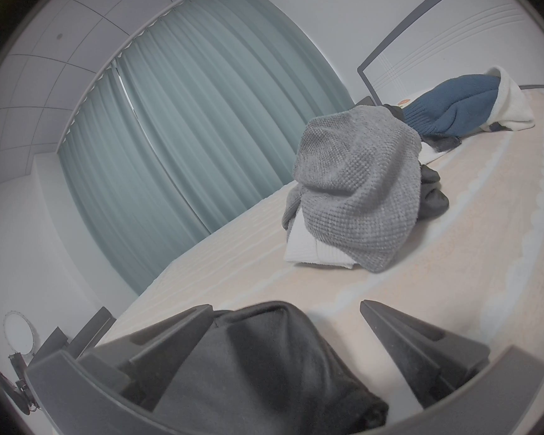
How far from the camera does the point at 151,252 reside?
59.50 inches

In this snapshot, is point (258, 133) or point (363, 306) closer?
point (363, 306)

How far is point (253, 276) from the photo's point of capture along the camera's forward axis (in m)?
0.217

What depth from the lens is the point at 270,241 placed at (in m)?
0.295

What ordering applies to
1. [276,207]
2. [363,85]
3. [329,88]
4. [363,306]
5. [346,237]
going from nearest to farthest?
[363,306] → [346,237] → [276,207] → [363,85] → [329,88]

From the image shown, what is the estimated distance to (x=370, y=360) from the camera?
57 millimetres

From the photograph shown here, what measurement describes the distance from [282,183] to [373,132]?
1204 millimetres

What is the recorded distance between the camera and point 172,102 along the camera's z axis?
3.691 ft

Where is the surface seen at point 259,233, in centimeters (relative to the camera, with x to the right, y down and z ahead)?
(-3.0, 3.8, 39.0)

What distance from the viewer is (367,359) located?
2.31 inches

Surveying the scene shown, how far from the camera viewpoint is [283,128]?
1206 mm

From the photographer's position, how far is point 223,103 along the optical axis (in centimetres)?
114.1

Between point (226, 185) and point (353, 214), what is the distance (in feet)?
4.276

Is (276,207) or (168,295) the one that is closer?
(168,295)

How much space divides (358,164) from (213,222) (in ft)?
4.596

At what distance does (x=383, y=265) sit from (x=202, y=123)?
1499 mm

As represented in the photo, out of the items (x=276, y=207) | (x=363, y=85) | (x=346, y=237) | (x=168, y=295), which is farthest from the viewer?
(x=363, y=85)

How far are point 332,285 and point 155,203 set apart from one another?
1693 millimetres

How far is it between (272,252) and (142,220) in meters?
1.758

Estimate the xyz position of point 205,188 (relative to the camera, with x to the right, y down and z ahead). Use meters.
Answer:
(-0.556, -0.243, 1.310)

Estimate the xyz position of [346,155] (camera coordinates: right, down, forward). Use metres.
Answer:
(0.067, -0.056, 0.134)

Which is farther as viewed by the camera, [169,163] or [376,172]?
[169,163]

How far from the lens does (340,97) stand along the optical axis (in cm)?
117.1
